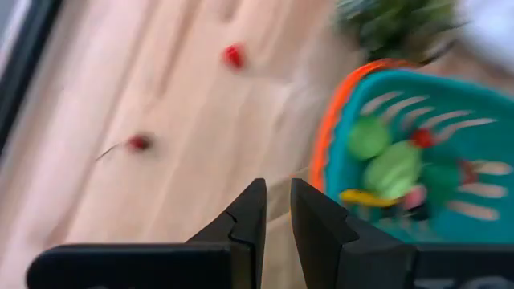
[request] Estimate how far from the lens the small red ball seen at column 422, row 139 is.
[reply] approx. 30.8 cm
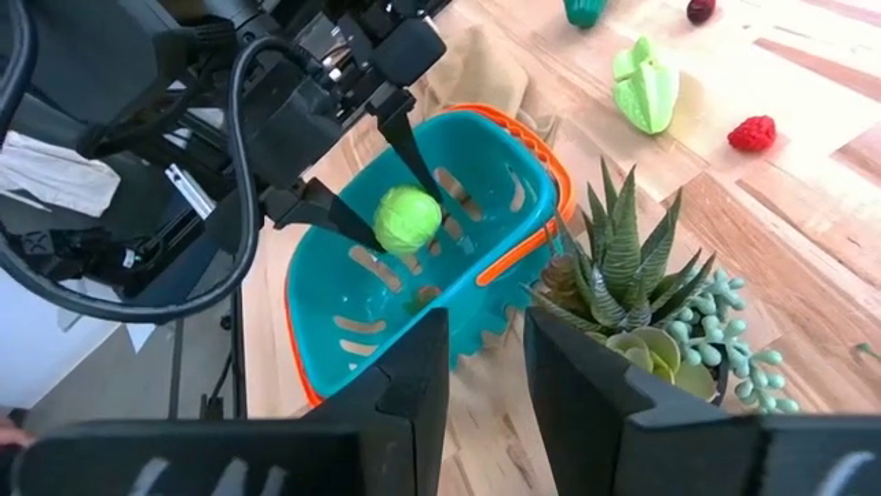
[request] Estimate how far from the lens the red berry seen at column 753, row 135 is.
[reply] approx. 29.5 cm
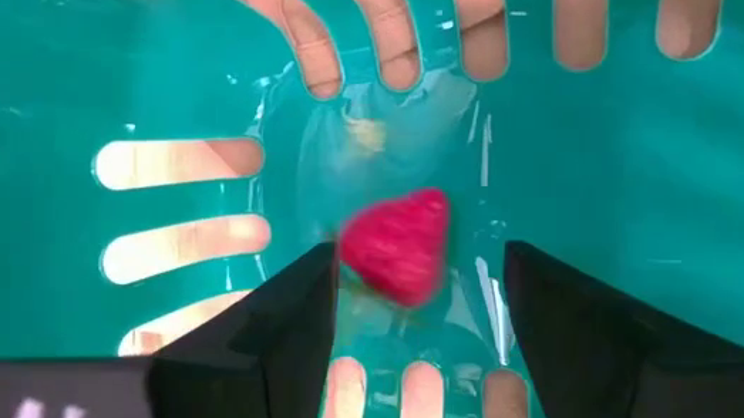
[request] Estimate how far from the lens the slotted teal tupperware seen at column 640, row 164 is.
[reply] approx. 12.6 cm
